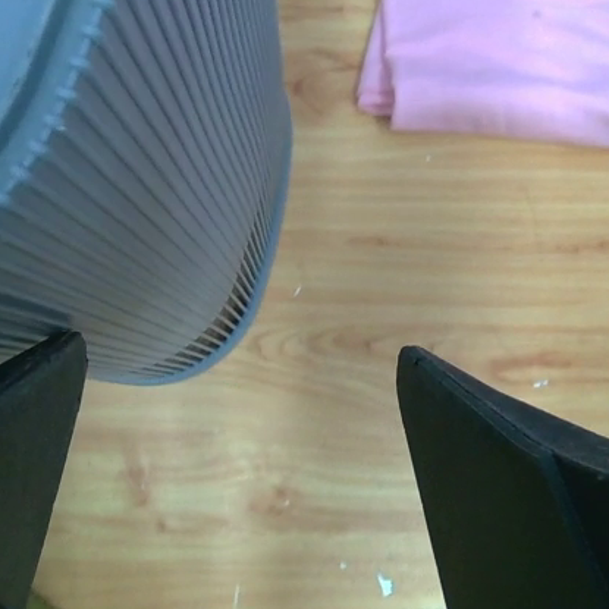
Question: The folded pink shirt near 540,28 closer than 700 millimetres to the fingertips?
Answer: yes

